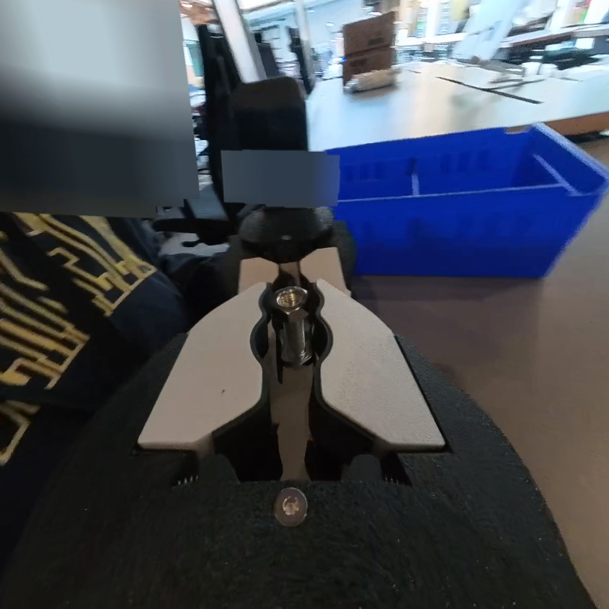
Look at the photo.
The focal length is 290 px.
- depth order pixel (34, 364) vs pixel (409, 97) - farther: Pixel (409, 97)
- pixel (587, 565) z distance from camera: 15.0 centimetres
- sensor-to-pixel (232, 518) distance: 4.6 centimetres
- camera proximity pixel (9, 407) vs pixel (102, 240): Pixel (9, 407)
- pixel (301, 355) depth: 14.6 centimetres
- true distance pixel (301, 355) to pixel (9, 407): 14.0 centimetres
